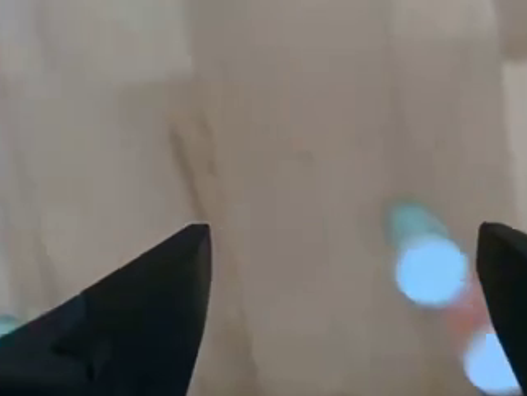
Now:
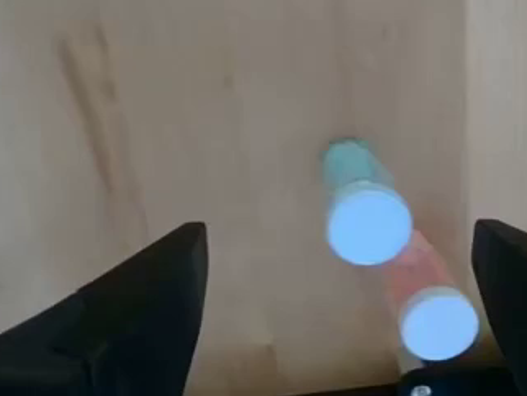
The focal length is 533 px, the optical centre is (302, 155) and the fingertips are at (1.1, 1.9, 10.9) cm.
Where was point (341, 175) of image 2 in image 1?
[405, 232]
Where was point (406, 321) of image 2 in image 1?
[469, 358]
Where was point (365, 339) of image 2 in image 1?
[434, 391]
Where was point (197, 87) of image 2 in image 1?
[281, 163]
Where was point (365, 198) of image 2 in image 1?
[428, 246]
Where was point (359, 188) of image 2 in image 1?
[422, 239]
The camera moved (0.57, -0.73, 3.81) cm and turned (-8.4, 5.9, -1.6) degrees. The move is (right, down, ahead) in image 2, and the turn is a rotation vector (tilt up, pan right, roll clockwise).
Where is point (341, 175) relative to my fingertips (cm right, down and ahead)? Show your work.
Same point in image 1: (405, 232)
Lens distortion: small
Without the rotation = (405, 232) rotated by (8.4, -5.9, 1.6) degrees = (347, 155)
Disparity in y = 155 - 175 = -20 px
Pixels from centre = 155 - 155 = 0 px
Depth = (focal length * move down - pixels from centre * move ahead) / disparity = (533 * (-0.73) - 0 * 3.81) / (-20) = (-389.09 - 0) / (-20) = -389.09 / (-20) = 19.5 cm
Right of the camera = (x - centre x) * depth / focal length = (341 - 302) * 19.5 / 533 = 1.4 cm
Down from the camera = (y - centre y) * depth / focal length = (175 - 155) * 19.5 / 533 = 0.7 cm
From the fingertips = (right, down, depth) - fingertips = (1.4, 0.7, 19.5) - (1.1, 1.9, 10.9) = (0.3, -1.2, 8.6) cm
Between the fingers? no
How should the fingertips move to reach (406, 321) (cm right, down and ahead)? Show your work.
Same point in image 1: (469, 358)
Lens distortion: small
Without the rotation = (469, 358) rotated by (8.4, -5.9, 1.6) degrees = (400, 272)
Disparity in y = 272 - 321 = -49 px
Pixels from centre = 272 - 155 = 117 px
Depth = (focal length * move down - pixels from centre * move ahead) / disparity = (533 * (-0.73) - 117 * 3.81) / (-49) = (-389.09 - 445.77) / (-49) = -834.86 / (-49) = 17.0 cm
Right of the camera = (x - centre x) * depth / focal length = (406 - 302) * 17.0 / 533 = 3.3 cm
Down from the camera = (y - centre y) * depth / focal length = (321 - 155) * 17.0 / 533 = 5.3 cm
From the fingertips = (right, down, depth) - fingertips = (3.3, 5.3, 17.0) - (1.1, 1.9, 10.9) = (2.2, 3.4, 6.1) cm
Between the fingers? no
